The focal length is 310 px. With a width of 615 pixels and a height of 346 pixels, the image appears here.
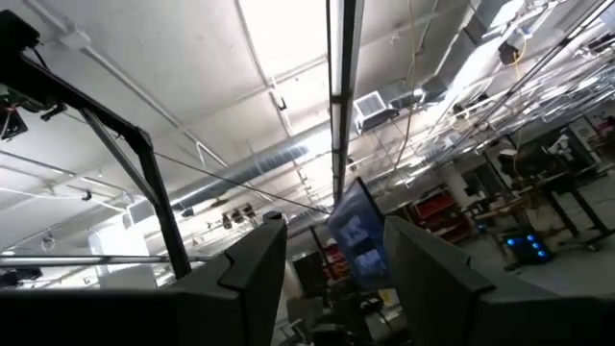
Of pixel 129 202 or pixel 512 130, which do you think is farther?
pixel 512 130

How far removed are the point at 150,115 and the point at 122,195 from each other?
4.640ft

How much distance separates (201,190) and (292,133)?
134.9 centimetres

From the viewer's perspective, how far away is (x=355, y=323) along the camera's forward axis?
2.531ft

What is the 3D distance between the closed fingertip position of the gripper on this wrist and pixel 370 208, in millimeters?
1062

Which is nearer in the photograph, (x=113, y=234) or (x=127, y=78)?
(x=127, y=78)

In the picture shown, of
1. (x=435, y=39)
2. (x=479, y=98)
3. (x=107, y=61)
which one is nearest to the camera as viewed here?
(x=107, y=61)

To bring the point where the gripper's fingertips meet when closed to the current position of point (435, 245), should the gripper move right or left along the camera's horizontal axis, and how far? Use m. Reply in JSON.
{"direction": "right", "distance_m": 0.023}

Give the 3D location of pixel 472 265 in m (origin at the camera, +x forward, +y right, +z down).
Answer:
(0.069, 0.037, 0.020)

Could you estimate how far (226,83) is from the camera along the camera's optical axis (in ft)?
9.22

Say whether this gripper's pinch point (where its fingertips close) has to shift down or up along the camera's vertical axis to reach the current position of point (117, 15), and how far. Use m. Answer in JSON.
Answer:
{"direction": "up", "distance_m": 0.998}

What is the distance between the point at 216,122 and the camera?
3.25 m

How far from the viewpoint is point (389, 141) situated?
5.31 m

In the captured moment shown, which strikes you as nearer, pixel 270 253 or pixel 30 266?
pixel 270 253

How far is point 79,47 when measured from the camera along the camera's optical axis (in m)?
1.94

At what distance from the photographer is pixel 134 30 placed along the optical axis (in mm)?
2022

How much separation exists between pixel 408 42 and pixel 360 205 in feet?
9.03

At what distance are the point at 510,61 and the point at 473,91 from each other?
86.4cm

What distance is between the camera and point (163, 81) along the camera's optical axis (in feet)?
8.16

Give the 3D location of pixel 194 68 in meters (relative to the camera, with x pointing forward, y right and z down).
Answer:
(2.509, -0.911, -0.859)

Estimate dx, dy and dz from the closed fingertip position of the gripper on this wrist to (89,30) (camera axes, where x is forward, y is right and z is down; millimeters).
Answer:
(1792, -1350, -910)

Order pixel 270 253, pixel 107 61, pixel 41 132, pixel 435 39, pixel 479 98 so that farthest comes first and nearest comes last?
pixel 479 98 → pixel 435 39 → pixel 41 132 → pixel 107 61 → pixel 270 253

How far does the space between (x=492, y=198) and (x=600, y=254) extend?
151.9 centimetres

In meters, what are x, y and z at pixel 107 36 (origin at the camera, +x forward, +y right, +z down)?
(1.978, -1.282, -0.890)

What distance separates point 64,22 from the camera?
1796mm

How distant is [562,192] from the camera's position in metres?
4.55

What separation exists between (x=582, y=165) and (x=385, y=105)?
3.47 metres
